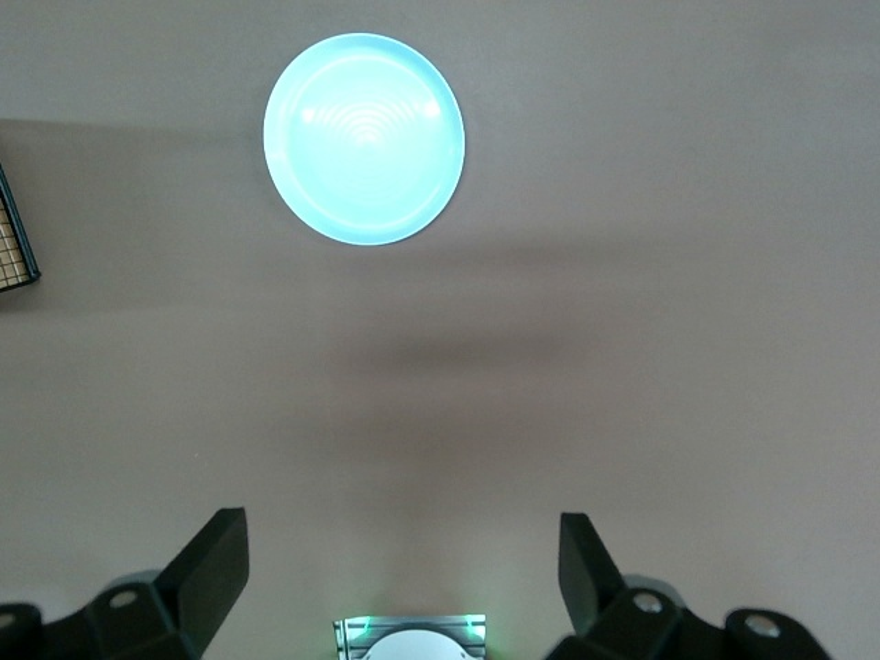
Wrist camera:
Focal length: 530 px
object width the plate = 7.4 inches.
camera depth of the plate = 19.7 inches.
